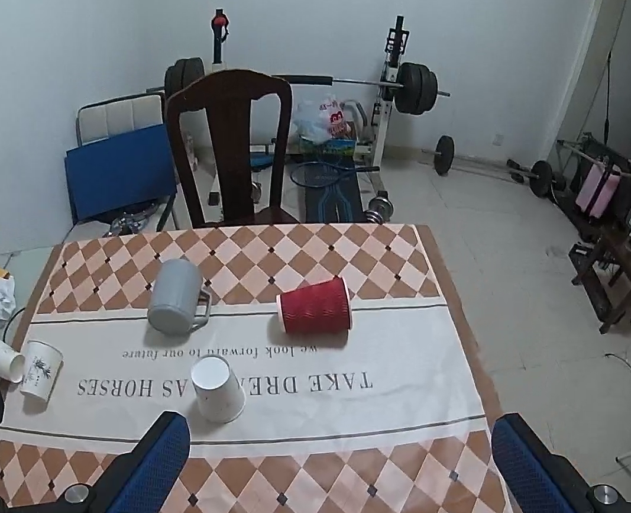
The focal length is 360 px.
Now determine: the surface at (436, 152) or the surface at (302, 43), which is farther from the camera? The surface at (436, 152).
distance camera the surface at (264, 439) 0.470 metres.
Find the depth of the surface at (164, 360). 0.556 metres.
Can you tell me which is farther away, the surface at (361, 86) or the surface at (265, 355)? The surface at (361, 86).
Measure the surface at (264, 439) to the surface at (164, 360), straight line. 0.219 metres.
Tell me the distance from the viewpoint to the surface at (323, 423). 0.493 metres.
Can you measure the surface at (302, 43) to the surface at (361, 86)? 0.509 metres.
